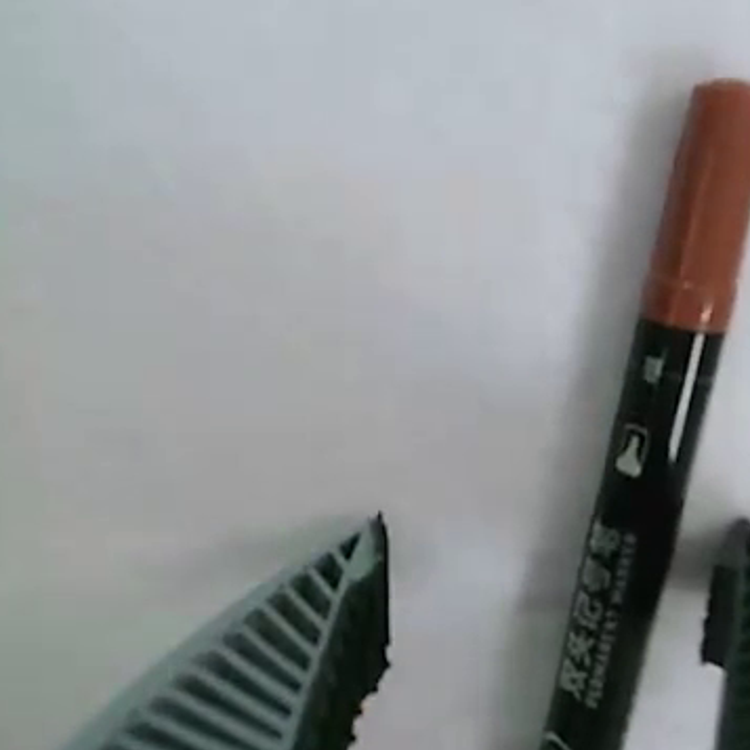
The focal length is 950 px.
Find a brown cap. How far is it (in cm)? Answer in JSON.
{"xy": [727, 127], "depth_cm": 11.1}
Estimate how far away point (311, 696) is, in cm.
9.9
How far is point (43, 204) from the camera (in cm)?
12.2
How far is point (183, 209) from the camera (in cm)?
12.2
